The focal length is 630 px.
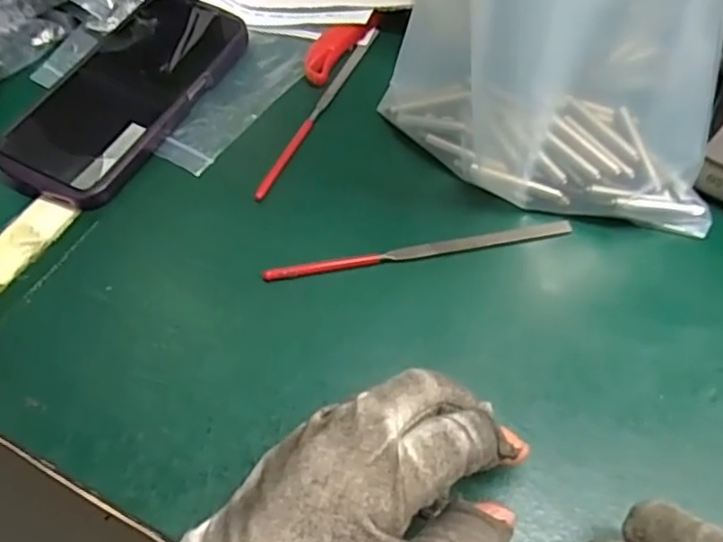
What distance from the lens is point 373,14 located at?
41.9 centimetres

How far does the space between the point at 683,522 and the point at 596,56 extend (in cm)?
22.9

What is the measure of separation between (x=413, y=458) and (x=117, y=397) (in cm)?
14.8

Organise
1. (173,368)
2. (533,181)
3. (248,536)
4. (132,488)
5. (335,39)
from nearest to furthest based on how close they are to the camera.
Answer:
(248,536), (132,488), (173,368), (533,181), (335,39)

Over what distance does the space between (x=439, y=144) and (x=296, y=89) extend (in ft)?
0.38

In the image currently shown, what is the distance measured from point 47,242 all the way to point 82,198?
0.101ft

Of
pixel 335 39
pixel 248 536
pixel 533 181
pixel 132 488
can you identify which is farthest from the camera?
pixel 335 39

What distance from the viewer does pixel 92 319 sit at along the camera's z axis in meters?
0.31

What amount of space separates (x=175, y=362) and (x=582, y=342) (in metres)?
0.19

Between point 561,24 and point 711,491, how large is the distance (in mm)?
225

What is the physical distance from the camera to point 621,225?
0.33 meters

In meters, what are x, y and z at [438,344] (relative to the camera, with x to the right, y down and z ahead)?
(0.036, 0.034, 0.294)

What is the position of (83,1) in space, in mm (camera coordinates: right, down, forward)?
(-181, -175, 412)

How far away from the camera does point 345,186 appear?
0.36 metres

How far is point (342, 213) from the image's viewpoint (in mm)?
352

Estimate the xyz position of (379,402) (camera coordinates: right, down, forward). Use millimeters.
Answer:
(7, 46, 224)

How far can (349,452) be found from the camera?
0.680ft

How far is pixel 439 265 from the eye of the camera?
1.043ft

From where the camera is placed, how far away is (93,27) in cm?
43.5

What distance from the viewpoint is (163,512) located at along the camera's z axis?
254 millimetres

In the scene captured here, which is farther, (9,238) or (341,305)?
(9,238)

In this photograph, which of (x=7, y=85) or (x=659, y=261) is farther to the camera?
(x=7, y=85)

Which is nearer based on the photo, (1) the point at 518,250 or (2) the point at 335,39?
(1) the point at 518,250
